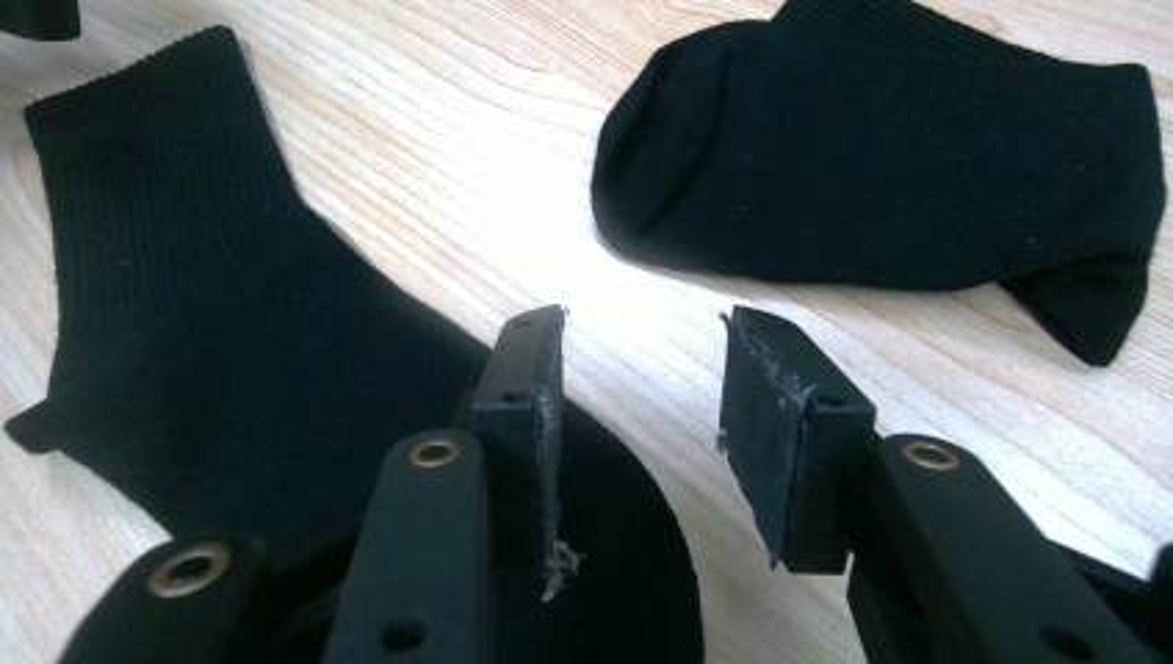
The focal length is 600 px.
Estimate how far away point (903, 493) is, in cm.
6.4
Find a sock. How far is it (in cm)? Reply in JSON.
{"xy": [845, 145], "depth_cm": 16.2}
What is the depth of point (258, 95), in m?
0.205
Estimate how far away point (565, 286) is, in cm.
16.3
